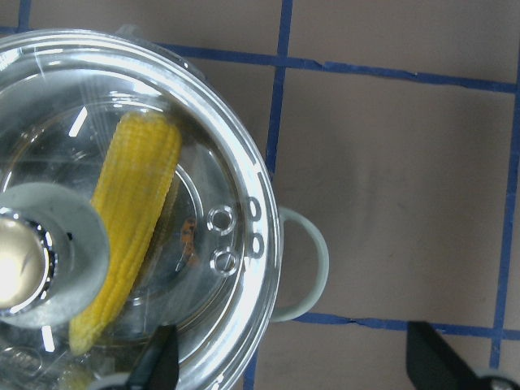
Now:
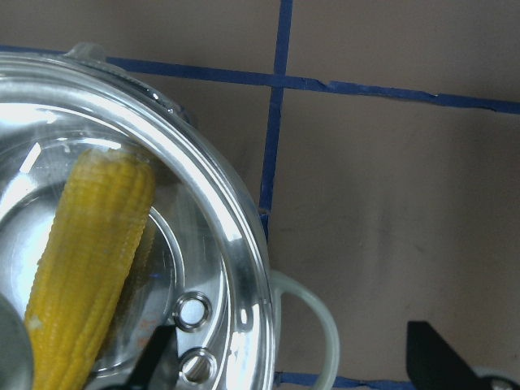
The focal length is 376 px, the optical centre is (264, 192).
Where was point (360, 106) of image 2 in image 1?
[351, 83]
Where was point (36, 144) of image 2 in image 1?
[83, 109]
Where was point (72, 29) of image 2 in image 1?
[106, 17]
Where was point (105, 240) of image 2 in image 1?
[144, 182]
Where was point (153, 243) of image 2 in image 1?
[176, 196]
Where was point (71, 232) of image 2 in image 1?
[118, 175]
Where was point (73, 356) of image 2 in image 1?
[118, 276]
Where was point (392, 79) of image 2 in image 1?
[378, 60]
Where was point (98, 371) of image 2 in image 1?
[132, 300]
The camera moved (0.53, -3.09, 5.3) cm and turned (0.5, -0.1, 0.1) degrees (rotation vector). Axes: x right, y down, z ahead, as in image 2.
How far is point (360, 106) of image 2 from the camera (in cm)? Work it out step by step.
In image 1: (351, 83)
Lens distortion: small
Without the rotation = (351, 83) rotated by (-0.5, 0.1, -0.1) degrees = (351, 86)
Shift in y = 86 − 106 = -20 px
Pixels from centre = 86 − 192 = -106 px
Depth = (focal length × move down − pixels from centre × move ahead) / shift = (376 × (-3.09) − (-106) × 5.3) / (-20) = (-1161.84 − (-561.8)) / (-20) = -600.04 / (-20) = 30.0 cm
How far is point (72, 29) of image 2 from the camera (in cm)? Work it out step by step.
In image 1: (106, 17)
Lens distortion: small
Without the rotation = (106, 17) rotated by (-0.5, 0.1, -0.1) degrees = (107, 21)
Shift in x = 107 − 72 = 35 px
Pixels from centre = 107 − 264 = -157 px
Depth = (focal length × move right − pixels from centre × move ahead) / shift = (376 × 0.53 − (-157) × 5.3) / 35 = (199.28 − (-832.1)) / 35 = 1031.38 / 35 = 29.5 cm
